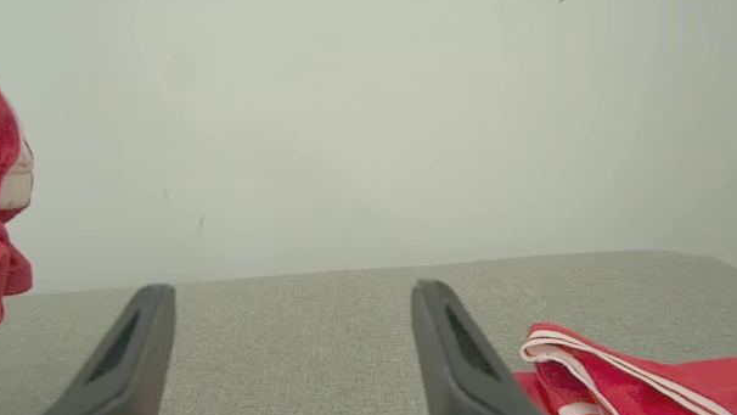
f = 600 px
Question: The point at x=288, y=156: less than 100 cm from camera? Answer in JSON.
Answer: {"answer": true}

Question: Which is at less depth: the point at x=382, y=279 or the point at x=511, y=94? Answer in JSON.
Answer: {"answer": "point at x=382, y=279"}

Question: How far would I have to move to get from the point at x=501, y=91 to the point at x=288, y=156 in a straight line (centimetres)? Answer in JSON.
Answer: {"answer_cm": 22.4}

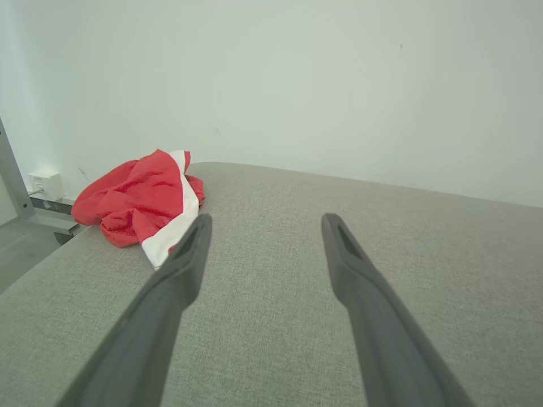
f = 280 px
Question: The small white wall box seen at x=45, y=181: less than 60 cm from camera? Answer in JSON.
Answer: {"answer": false}

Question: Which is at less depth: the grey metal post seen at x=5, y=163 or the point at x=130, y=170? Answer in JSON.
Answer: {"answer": "point at x=130, y=170"}

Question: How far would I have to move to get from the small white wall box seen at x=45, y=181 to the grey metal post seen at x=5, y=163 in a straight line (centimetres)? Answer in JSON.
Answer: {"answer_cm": 13.6}

